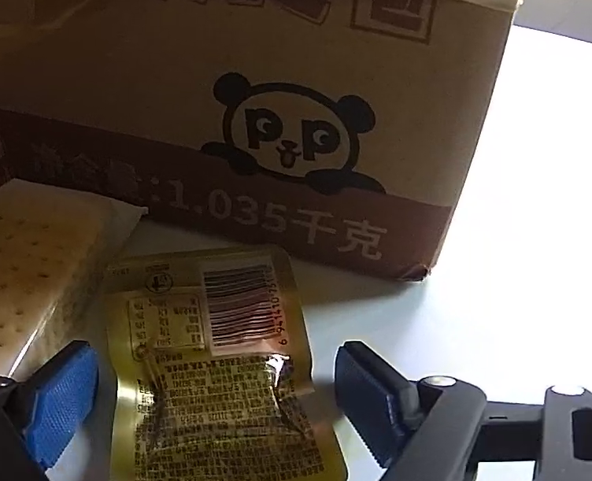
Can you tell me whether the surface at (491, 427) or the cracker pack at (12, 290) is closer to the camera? The surface at (491, 427)
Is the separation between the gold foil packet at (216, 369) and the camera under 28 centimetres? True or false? True
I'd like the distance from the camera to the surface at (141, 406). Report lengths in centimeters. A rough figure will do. 13 centimetres
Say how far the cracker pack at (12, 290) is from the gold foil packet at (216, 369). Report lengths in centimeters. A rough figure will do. 6 centimetres
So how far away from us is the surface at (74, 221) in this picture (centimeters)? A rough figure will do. 17 centimetres
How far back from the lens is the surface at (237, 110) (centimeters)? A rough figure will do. 17 centimetres
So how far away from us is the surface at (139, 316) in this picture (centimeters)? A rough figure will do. 15 centimetres
